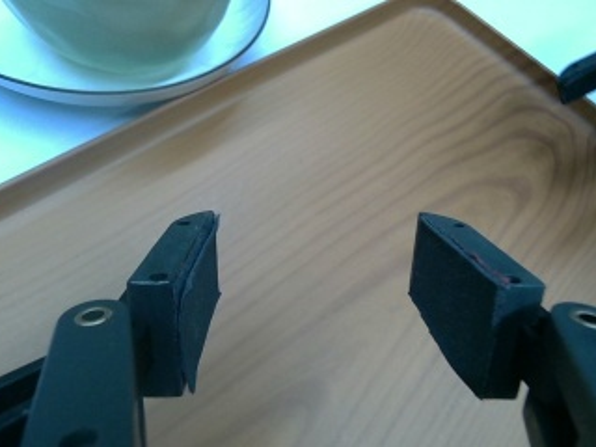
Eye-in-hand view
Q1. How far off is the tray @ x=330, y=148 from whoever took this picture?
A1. About 8.8 inches

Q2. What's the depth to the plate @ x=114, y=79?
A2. About 8.1 inches

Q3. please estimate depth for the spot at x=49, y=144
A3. About 7.3 inches

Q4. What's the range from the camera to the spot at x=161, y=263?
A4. About 3.0 inches

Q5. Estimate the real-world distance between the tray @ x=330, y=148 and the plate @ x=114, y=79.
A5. About 4.7 inches

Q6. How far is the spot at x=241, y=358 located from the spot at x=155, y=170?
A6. About 3.8 inches

